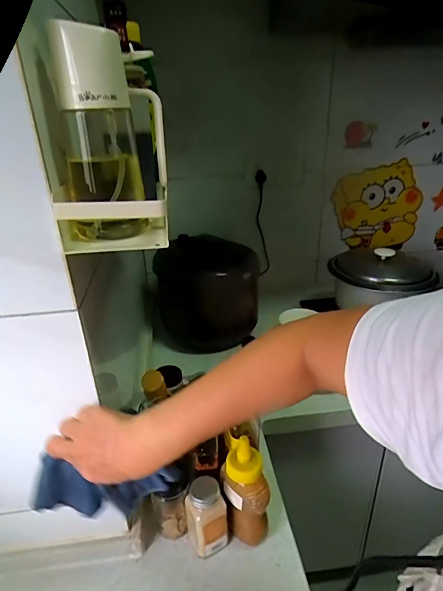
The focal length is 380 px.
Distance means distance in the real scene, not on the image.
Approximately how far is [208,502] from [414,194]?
120.0cm

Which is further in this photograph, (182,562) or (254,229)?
(254,229)

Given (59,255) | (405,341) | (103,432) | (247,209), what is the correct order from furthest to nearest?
1. (247,209)
2. (103,432)
3. (59,255)
4. (405,341)

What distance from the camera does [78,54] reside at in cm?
33.1

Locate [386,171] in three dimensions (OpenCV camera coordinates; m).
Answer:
(0.534, -0.402, 1.232)

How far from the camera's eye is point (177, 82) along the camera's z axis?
1.152 m

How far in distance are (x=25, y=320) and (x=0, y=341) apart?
3.7cm

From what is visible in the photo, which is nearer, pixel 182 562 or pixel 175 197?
pixel 182 562

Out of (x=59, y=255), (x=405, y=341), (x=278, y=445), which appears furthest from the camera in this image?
(x=278, y=445)

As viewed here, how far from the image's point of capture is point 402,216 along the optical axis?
52.48 inches

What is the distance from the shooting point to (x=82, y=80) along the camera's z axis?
1.108 feet

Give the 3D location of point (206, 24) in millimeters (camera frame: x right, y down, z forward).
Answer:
(-41, -725, 1014)

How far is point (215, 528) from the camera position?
21.29 inches

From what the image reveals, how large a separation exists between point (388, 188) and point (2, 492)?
131.3 cm

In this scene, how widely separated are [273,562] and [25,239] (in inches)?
21.75

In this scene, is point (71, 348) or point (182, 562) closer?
point (71, 348)

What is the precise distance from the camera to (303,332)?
377 millimetres

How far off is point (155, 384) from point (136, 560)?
26.3 cm

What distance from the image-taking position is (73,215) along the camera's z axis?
1.148 feet

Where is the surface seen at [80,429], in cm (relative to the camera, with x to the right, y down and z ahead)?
(-15.9, 15.1, 42.8)

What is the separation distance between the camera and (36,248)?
0.363 metres

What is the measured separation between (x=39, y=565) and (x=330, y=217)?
117.1cm

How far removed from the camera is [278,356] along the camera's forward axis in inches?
14.65
